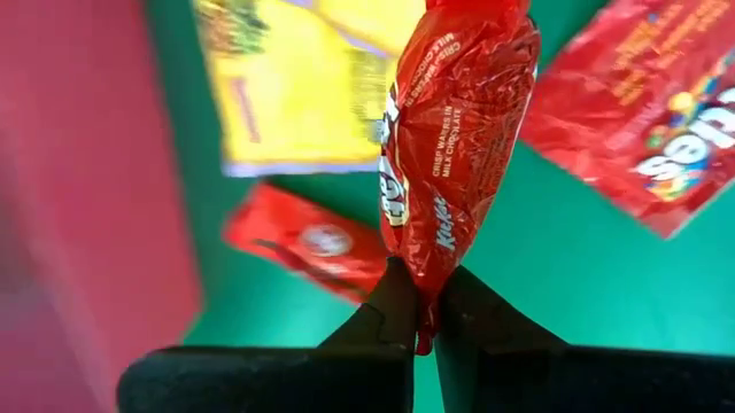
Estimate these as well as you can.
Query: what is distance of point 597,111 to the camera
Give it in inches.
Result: 5.0in
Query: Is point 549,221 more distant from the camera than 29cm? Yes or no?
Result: No
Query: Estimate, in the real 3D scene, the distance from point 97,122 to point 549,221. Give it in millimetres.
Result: 202mm
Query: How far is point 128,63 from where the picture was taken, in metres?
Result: 0.151m
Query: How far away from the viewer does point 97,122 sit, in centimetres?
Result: 16.5cm
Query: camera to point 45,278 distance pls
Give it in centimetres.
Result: 21.2cm
